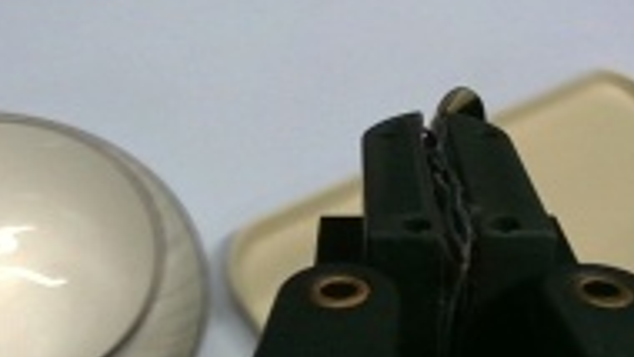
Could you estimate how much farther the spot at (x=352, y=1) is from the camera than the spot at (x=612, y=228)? approximately 9.0 centimeters
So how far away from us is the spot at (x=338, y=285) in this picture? approximately 7.6 centimeters
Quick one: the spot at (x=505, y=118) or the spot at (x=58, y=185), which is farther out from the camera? the spot at (x=505, y=118)
